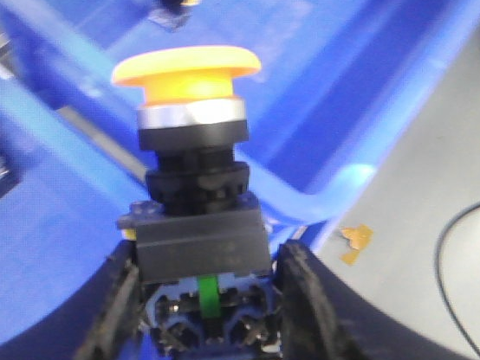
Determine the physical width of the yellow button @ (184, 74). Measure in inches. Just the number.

0.5

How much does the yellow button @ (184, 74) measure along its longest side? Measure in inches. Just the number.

1.3

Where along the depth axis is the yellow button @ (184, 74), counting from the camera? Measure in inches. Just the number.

3.7

